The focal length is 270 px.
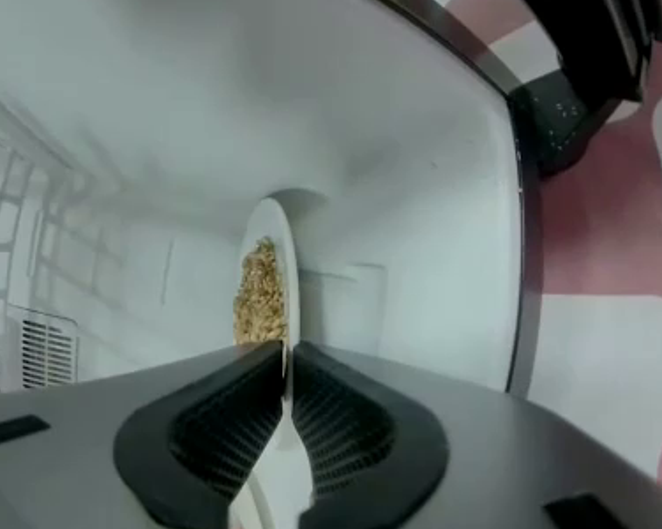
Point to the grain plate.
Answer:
(263, 284)

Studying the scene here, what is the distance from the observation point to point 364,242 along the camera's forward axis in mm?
109

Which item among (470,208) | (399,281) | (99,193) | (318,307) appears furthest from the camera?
(99,193)

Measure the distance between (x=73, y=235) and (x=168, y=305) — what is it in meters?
0.10

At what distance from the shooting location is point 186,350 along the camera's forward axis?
21.2 cm

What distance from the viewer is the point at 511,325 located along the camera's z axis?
0.07 m

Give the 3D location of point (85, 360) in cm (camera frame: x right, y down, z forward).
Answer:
(-20.1, 9.1, 16.9)

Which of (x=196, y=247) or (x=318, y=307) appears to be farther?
(x=196, y=247)

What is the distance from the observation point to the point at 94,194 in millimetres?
160

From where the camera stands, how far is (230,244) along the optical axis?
0.740ft

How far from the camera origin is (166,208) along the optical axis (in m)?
0.19

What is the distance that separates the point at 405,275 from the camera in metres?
0.09

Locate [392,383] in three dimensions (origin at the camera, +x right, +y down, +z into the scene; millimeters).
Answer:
(20, 39, 86)

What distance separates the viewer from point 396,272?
0.318ft

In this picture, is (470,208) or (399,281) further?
(399,281)

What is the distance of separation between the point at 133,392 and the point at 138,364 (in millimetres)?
176

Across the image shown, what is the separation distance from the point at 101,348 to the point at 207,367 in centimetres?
17.7

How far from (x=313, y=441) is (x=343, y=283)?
0.216ft
